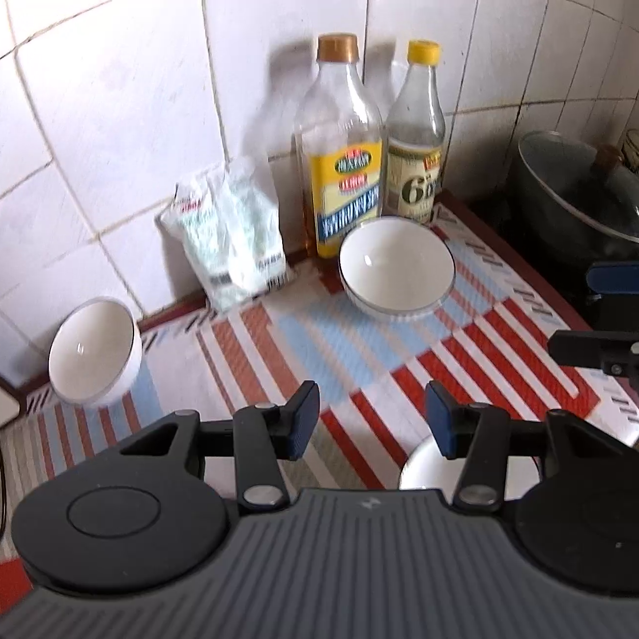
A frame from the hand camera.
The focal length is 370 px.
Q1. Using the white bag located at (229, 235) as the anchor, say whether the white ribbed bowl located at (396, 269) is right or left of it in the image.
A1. right

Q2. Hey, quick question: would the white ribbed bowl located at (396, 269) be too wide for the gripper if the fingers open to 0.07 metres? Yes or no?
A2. yes

